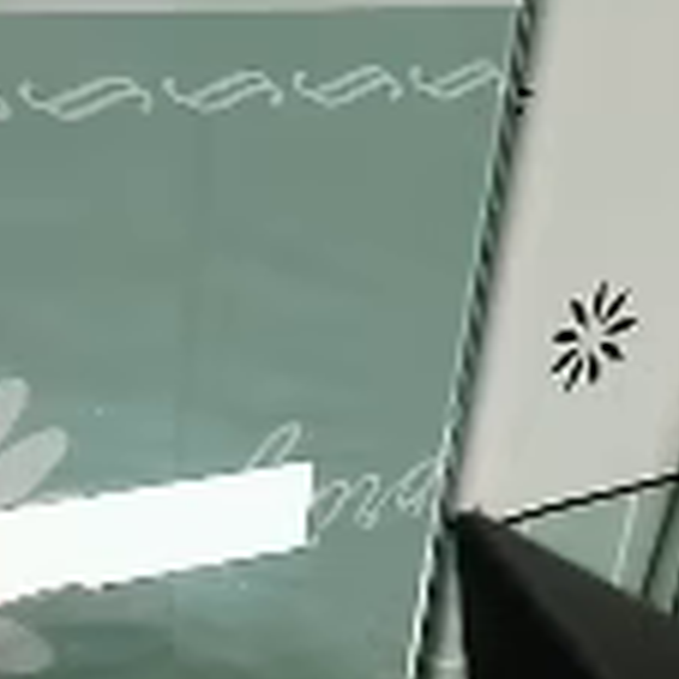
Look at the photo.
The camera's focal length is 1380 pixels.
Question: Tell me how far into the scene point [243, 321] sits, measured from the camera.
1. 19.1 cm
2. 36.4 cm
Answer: 2

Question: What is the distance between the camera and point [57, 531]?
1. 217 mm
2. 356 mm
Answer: 2

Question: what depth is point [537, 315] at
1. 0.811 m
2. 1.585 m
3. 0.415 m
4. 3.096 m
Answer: 3

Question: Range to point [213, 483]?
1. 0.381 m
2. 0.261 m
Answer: 1

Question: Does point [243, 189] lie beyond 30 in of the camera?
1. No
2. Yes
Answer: 1

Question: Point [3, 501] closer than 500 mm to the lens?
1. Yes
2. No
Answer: 1

